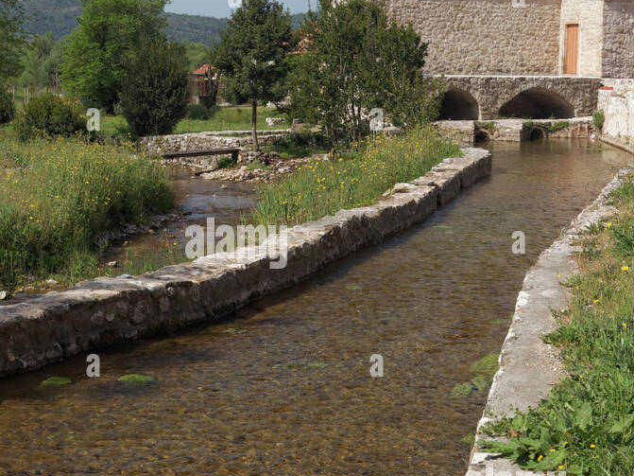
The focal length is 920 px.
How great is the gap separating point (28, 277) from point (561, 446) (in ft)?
25.7

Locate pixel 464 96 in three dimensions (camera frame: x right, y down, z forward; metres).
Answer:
(5.99, -5.75, 39.01)

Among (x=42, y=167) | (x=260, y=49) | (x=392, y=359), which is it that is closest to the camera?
(x=392, y=359)

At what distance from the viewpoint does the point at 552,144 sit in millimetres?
32313

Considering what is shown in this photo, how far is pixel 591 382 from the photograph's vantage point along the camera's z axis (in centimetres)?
565

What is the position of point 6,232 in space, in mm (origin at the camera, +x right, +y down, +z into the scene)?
(-4182, -83, 12155)

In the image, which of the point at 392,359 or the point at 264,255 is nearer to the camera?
the point at 392,359

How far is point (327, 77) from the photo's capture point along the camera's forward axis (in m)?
24.2

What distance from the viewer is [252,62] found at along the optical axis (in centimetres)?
3271

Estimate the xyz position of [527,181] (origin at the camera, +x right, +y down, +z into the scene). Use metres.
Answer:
(4.76, -1.27, 21.63)

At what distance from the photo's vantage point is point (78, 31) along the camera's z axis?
68256mm

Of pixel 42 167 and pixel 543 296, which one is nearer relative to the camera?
pixel 543 296

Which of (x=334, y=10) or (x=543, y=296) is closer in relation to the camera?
(x=543, y=296)

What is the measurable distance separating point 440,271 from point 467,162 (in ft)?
32.6

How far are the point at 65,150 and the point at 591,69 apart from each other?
27560 mm

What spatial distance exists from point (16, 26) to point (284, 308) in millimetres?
21285

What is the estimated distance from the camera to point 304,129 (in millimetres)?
34448

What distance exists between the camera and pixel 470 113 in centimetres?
3906

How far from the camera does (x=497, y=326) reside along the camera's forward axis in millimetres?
9290

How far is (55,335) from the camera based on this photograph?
26.4 feet

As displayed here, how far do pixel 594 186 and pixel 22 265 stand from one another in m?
13.1

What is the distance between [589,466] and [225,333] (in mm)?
5046

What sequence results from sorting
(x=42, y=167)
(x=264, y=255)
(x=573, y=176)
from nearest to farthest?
(x=264, y=255) → (x=42, y=167) → (x=573, y=176)
